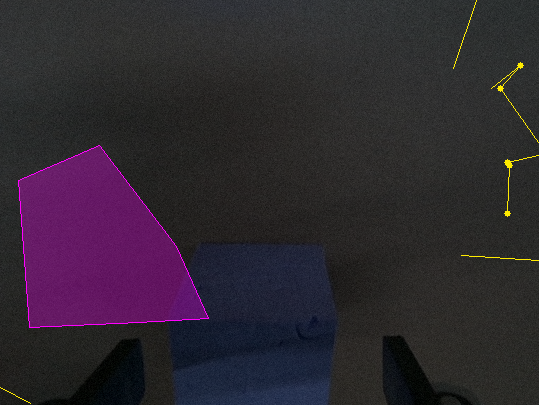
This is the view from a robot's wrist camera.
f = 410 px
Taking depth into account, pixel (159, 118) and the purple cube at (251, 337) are 10 cm apart.
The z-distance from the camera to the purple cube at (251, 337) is 15 cm.
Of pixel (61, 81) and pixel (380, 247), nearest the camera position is pixel (61, 81).
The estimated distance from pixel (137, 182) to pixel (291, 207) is 7 cm.
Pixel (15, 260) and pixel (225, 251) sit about 11 cm from each other.
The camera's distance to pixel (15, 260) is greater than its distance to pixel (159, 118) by 3 cm.
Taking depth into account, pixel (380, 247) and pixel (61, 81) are 16 cm apart.
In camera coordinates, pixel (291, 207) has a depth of 19 cm.
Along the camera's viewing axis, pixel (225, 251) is 19 cm out.
